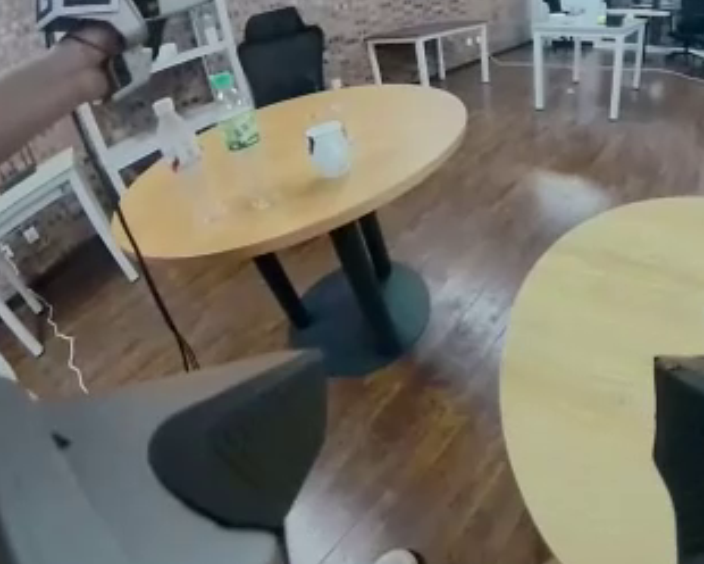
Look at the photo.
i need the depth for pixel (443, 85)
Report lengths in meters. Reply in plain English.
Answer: It's roughly 3.60m from the lens.
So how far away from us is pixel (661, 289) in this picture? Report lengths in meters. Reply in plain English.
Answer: The depth is 0.30m.
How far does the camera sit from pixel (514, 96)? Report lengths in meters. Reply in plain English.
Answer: Roughly 2.83m.
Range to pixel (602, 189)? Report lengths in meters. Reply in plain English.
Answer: The depth is 1.47m.
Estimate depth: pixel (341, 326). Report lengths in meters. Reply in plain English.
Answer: I'd say 1.40m.
